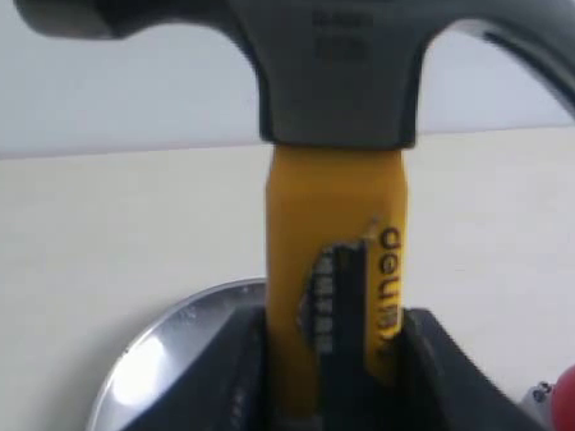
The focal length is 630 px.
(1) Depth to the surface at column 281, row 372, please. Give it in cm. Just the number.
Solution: 10.3
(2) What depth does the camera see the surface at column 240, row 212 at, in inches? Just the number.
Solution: 18.9
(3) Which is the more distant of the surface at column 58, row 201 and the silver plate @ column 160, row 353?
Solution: surface at column 58, row 201
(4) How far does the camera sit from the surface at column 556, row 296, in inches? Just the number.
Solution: 18.1
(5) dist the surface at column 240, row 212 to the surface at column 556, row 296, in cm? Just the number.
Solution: 24.3
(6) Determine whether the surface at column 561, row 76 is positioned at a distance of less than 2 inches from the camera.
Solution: no
